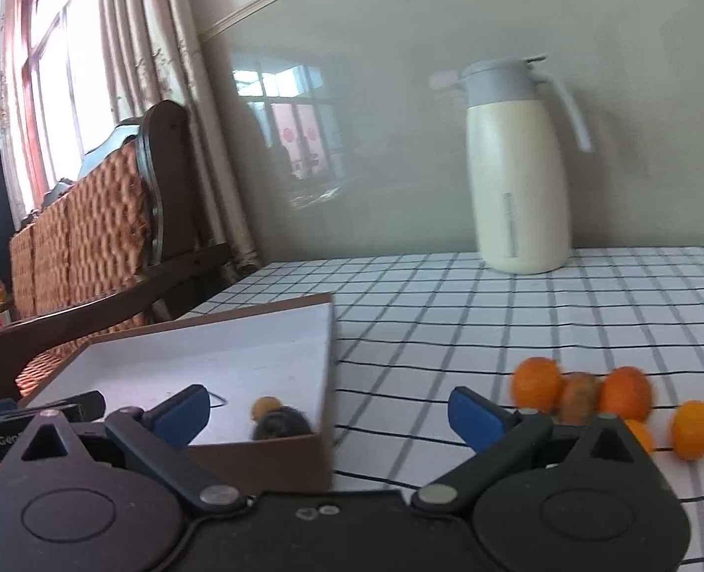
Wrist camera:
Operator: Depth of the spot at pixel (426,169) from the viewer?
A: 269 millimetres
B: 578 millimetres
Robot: B: 578 millimetres
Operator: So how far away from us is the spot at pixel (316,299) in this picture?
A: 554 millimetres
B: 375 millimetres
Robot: B: 375 millimetres
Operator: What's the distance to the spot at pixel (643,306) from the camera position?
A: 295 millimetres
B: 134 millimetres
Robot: A: 295 millimetres
